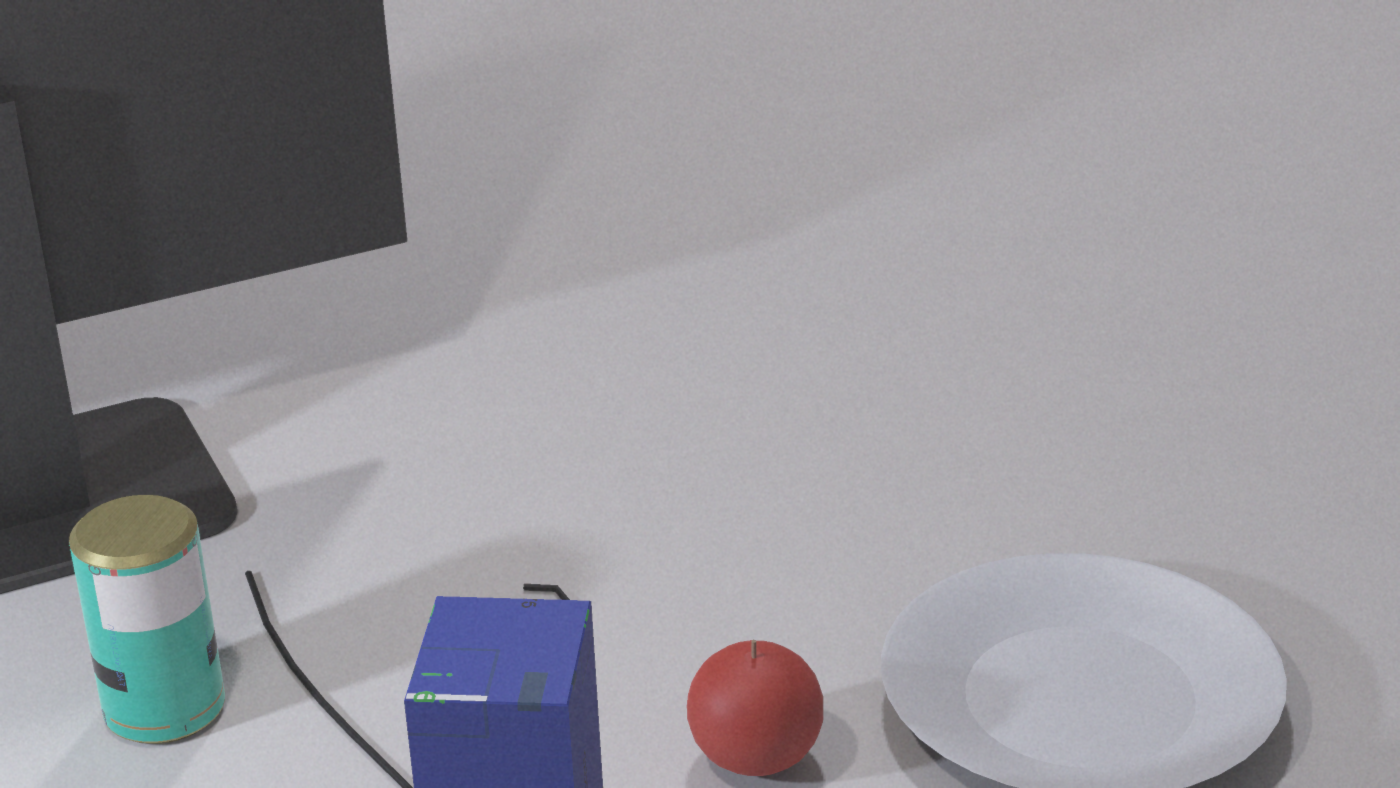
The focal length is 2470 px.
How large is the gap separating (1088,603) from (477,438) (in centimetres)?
41.8

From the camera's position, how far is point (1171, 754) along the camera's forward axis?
1.284 m

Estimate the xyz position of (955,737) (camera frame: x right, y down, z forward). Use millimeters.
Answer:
(134, 180, 1291)

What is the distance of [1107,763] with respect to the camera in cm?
128.3

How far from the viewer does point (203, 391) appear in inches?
64.77

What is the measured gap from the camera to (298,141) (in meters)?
1.488

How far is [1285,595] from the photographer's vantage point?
1412mm

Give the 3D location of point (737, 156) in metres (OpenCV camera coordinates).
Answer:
(0.029, -0.186, 1.932)

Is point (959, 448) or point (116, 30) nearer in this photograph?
point (116, 30)

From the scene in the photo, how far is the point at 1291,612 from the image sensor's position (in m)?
1.398

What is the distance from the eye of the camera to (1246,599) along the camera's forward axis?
1410 millimetres

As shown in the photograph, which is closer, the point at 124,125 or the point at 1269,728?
the point at 1269,728

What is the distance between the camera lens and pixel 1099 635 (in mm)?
1378

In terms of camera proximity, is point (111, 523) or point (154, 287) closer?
point (111, 523)

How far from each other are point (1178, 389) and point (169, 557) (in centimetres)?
68.2

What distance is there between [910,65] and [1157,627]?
31.94 inches

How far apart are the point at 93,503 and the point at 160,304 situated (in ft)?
0.891
